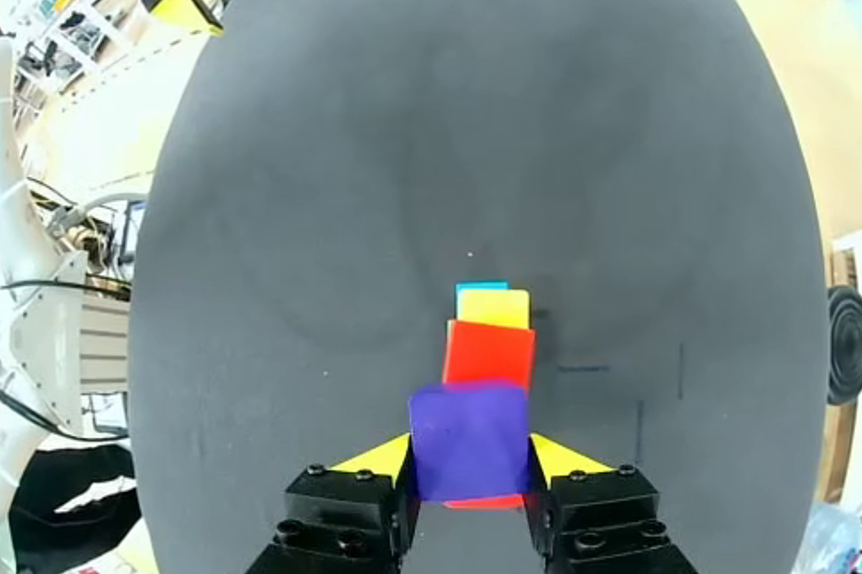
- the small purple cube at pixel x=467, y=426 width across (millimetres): 34
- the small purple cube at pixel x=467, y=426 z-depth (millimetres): 104
